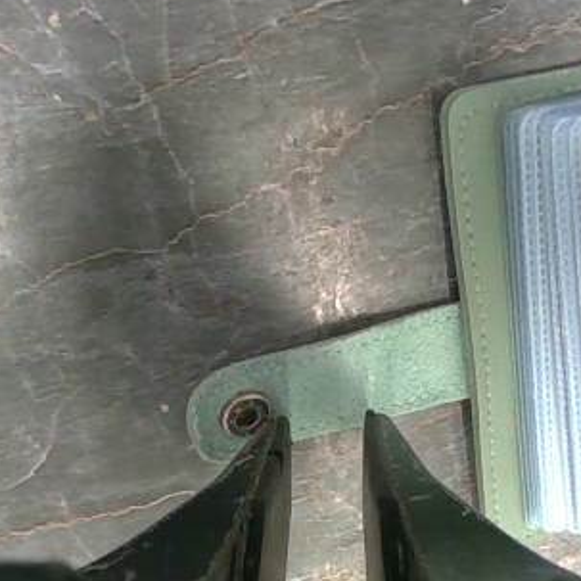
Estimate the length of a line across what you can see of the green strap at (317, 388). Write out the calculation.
True size ≈ 5.8 cm
Opposite edges: (189, 422), (465, 349)
Size in pixels = sqrt((465 - 189)^2 + (422 - 349)^2) = 285 px
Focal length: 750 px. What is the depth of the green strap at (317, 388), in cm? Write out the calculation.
Distance = focal length * true size / size in pixels = 750 * 5.8 / 285 = 15.3 cm
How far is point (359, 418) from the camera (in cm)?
15.5
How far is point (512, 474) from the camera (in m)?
0.17
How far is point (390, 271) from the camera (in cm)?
14.6
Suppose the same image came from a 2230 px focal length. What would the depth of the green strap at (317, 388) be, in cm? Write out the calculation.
Distance = focal length * true size / size in pixels = 2230 * 5.8 / 285 = 45.4 cm
